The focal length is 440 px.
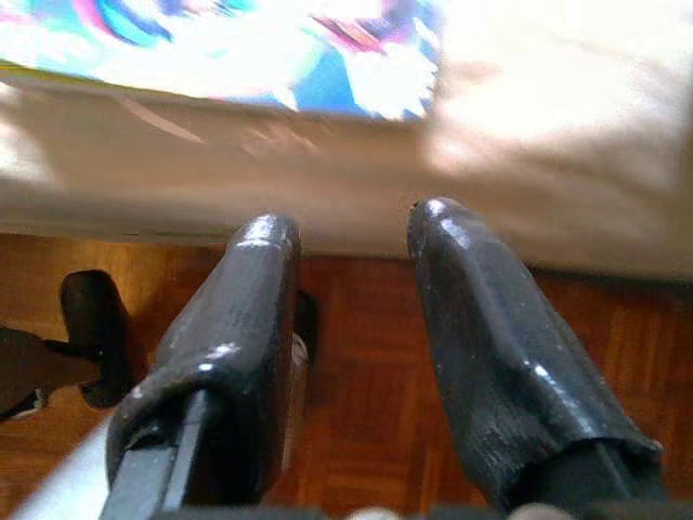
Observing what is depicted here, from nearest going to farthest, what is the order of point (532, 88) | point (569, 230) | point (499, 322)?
point (499, 322)
point (532, 88)
point (569, 230)

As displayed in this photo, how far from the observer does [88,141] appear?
0.226 metres

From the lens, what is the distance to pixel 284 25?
0.202 meters

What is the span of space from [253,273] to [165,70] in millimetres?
181

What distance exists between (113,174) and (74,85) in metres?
0.048

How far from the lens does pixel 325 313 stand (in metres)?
0.715

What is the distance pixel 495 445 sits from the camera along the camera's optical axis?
61 millimetres

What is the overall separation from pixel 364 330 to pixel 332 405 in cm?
13.8

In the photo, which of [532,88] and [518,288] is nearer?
[518,288]

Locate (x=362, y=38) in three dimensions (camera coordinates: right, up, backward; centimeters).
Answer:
(1.0, 10.2, -20.1)

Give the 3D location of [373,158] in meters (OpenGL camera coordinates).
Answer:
(0.016, 0.049, -0.218)

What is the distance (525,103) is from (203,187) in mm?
173

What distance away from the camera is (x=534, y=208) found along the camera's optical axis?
0.756 ft

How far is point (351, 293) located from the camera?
71.0cm

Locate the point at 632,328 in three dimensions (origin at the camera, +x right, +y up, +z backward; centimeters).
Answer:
(49.9, -12.5, -72.9)

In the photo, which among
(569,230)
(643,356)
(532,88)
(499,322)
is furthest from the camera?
(643,356)

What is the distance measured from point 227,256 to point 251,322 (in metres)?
0.018

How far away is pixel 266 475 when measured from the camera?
6.7 centimetres

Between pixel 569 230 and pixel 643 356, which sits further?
pixel 643 356

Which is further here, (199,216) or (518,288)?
(199,216)

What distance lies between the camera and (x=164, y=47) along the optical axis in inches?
8.07

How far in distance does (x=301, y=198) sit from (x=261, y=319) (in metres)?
0.182

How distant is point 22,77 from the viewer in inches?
8.37
